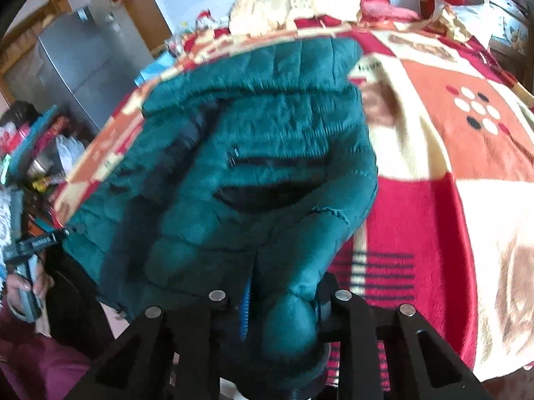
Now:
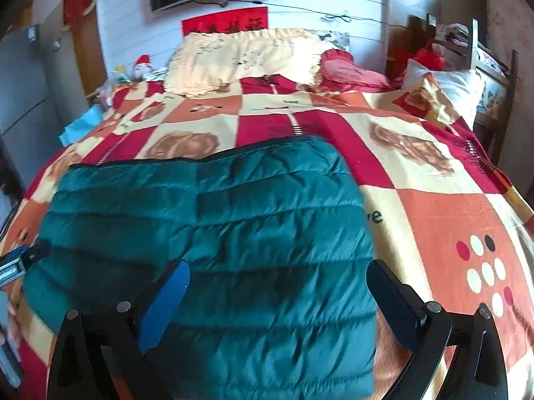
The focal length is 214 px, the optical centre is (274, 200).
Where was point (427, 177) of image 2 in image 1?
[430, 59]
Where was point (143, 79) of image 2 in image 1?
[209, 27]
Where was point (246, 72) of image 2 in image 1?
[298, 14]
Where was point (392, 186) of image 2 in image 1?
[395, 56]
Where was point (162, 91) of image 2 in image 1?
[228, 33]
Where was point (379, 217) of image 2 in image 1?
[379, 64]
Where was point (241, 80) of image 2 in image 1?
[294, 20]
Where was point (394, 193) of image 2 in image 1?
[397, 59]
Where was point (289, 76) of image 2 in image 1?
[334, 15]
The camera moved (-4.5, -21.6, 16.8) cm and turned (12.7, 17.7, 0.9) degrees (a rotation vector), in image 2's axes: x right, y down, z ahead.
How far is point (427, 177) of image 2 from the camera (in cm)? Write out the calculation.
Match in image 1: (430, 59)
Lens distortion: too large to triangulate
Depth ≈ 33.1 cm
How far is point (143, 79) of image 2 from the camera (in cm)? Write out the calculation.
Match in image 1: (209, 27)
Lens distortion: too large to triangulate
Depth ≈ 83.3 cm
